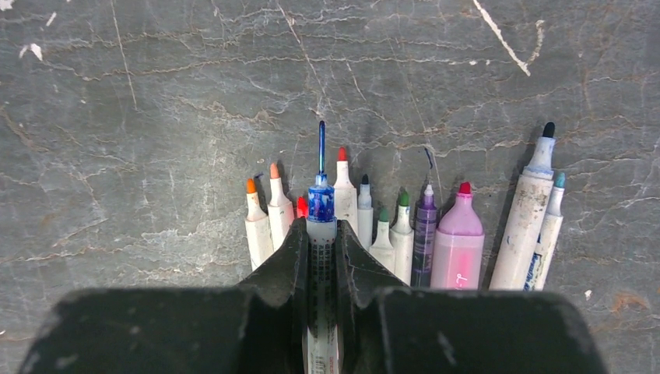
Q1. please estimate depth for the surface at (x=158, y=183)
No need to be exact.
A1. 18 cm

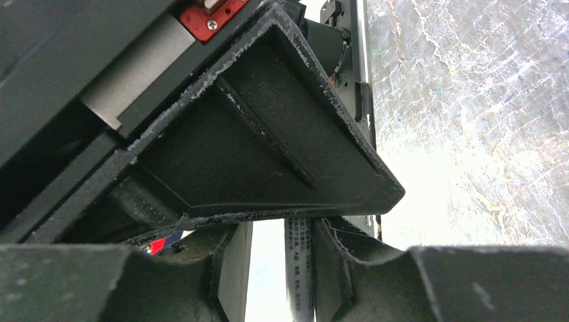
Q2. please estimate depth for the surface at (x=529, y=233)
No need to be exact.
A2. 17 cm

